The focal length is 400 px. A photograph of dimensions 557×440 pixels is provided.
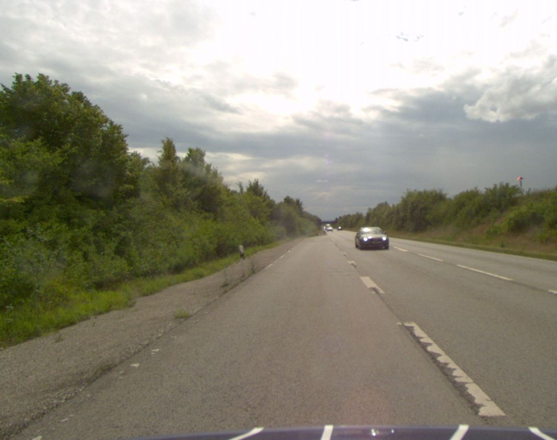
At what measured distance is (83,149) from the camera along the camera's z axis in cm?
1378

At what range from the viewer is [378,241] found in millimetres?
26421

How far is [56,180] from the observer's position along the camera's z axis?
13.9 meters

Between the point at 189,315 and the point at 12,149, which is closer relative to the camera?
the point at 189,315

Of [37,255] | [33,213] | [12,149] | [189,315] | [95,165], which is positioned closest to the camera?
[189,315]

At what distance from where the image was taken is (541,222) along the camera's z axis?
79.8 feet

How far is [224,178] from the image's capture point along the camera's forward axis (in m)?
39.4

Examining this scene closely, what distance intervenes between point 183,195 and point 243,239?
16.7 ft

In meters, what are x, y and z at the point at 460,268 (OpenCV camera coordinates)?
(6.65, 1.75, 13.64)

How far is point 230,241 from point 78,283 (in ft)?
42.4

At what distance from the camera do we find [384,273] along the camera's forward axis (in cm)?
1318

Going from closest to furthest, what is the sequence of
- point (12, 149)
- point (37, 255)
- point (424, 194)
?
point (37, 255) < point (12, 149) < point (424, 194)

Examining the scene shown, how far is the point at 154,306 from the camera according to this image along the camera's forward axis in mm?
10760

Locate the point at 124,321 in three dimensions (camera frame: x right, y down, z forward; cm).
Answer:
(-318, 216, 896)

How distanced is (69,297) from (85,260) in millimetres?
2931

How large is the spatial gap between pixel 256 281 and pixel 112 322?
466 cm

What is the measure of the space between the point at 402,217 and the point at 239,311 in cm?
6058

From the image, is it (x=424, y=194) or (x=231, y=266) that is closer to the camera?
(x=231, y=266)

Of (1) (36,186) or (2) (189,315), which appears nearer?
(2) (189,315)

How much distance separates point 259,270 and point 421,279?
6.66 m

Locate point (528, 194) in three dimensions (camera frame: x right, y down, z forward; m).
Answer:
(21.37, -2.14, 31.43)

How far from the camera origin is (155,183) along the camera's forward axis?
2461cm

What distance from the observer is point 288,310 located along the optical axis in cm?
812
